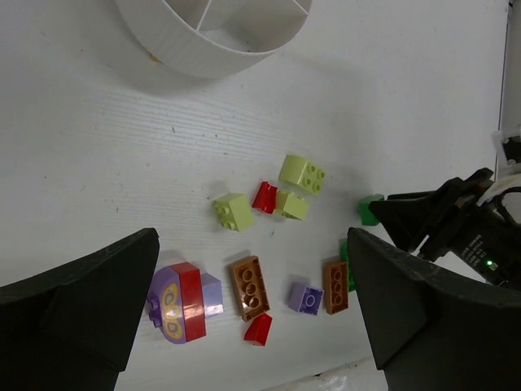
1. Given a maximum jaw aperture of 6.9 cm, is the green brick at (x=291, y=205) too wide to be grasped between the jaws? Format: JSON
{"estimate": false}
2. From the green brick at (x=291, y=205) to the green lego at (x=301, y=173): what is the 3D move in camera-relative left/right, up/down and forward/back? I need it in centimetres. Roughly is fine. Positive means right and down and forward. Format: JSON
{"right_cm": 1, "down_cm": -4, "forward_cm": 2}
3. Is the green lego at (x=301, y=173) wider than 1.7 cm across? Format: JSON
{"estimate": true}
